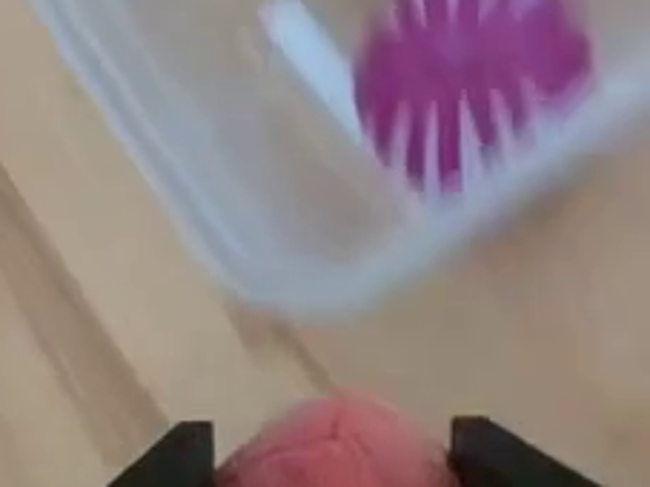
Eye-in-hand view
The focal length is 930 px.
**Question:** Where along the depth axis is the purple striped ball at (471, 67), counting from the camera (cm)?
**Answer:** 21.0

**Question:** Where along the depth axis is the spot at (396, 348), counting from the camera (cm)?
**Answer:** 25.0

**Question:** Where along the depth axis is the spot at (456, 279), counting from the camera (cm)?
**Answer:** 24.7

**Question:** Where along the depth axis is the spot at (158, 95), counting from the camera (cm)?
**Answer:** 28.0

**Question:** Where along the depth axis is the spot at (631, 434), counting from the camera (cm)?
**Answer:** 23.1

